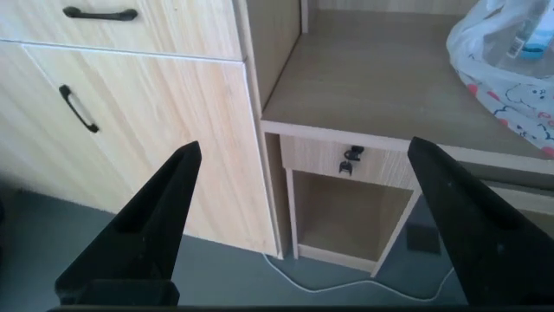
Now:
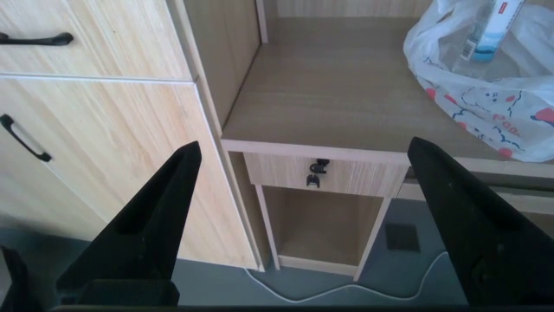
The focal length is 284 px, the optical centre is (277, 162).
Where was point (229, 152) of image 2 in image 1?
[266, 134]
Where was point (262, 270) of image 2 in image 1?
[281, 258]
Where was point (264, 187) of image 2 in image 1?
[294, 172]
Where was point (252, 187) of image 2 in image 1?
[283, 171]
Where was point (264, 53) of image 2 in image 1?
[304, 42]
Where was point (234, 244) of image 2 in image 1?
[257, 228]
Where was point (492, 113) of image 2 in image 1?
[537, 111]
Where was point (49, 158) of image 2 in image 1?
[97, 129]
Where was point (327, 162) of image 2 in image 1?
[362, 150]
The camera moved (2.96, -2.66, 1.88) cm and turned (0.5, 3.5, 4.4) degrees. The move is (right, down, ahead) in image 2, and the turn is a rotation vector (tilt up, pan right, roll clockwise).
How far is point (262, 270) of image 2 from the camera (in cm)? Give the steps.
Match in image 1: (281, 258)
Lens distortion: small
Corrected for the turn = (281, 258) rotated by (-0.5, -3.5, -4.4) degrees = (271, 261)
Parallax in x = 271 − 262 = 9 px, too small to triangulate
Estimated depth ≈ 96.0 cm
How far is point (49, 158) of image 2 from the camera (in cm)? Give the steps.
Match in image 1: (97, 129)
Lens distortion: small
Corrected for the turn = (97, 129) rotated by (-0.5, -3.5, -4.4) degrees = (70, 145)
Parallax in x = 70 − 49 = 21 px
Pixels from centre = 70 − 277 = -207 px
Depth = (focal length × move right − pixels from centre × move ahead) / parallax = (284 × 2.96 − (-207) × 1.88) / 21 = (840.64 − (-389.16)) / 21 = 1229.8 / 21 = 58.6 cm
